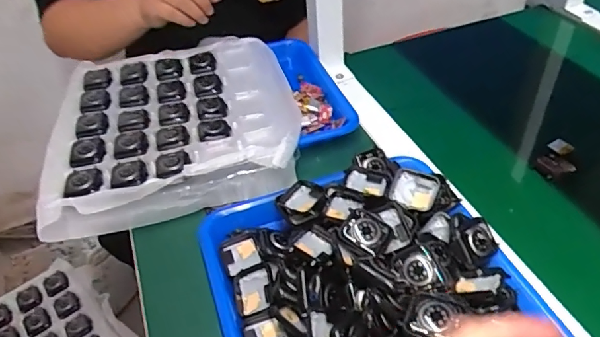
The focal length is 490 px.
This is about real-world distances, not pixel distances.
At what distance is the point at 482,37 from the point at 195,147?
58.1 centimetres

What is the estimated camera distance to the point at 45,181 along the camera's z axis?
1.697 ft

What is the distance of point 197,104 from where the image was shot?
2.082 feet

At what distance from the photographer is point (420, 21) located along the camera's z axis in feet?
4.757

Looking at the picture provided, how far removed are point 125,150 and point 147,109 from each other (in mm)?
85

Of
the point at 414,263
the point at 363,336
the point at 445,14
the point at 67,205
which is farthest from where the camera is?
the point at 445,14

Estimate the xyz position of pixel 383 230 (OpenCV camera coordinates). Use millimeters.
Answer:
(72, 53, 418)

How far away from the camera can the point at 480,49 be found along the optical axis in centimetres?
88.2

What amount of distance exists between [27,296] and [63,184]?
1.341 ft

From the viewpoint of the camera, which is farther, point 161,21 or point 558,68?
point 558,68

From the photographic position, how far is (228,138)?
564 millimetres

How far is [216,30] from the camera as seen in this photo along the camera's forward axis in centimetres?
72.2

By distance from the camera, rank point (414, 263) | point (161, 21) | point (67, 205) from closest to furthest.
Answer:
point (414, 263)
point (67, 205)
point (161, 21)

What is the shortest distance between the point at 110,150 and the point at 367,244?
32.7cm

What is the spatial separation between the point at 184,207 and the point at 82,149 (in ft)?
0.485

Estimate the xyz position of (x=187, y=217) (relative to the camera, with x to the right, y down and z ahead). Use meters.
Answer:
(-0.121, 0.053, 0.522)

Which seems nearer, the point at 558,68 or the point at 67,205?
the point at 67,205

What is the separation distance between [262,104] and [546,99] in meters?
0.590

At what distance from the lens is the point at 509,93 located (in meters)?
0.939

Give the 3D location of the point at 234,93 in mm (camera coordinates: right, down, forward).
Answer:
(-89, -101, 657)

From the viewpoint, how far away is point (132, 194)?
19.85 inches

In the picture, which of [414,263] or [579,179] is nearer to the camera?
[414,263]

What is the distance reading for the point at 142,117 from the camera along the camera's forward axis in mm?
609
